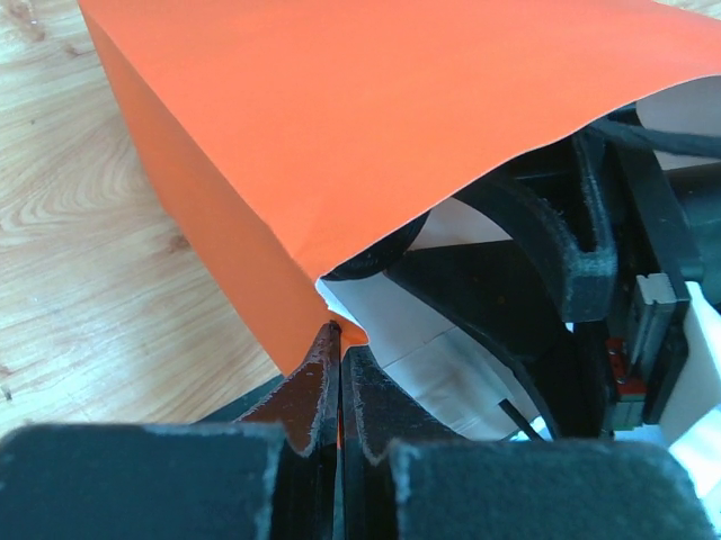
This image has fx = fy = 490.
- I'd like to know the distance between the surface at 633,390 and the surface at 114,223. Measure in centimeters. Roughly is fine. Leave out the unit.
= 30
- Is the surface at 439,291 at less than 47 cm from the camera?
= yep
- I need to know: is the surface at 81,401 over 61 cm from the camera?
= nope
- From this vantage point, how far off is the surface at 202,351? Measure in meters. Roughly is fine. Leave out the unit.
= 0.33
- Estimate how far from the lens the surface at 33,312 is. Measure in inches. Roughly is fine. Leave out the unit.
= 12
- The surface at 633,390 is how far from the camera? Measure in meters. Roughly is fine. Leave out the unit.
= 0.14
